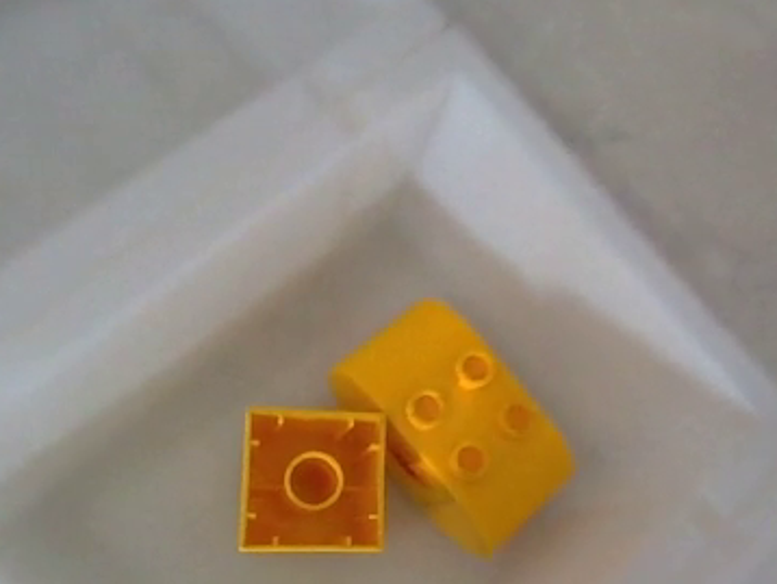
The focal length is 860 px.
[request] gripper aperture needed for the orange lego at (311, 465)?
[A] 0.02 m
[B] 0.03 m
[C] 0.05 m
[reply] [B] 0.03 m
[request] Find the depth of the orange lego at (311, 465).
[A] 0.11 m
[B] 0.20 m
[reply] [B] 0.20 m
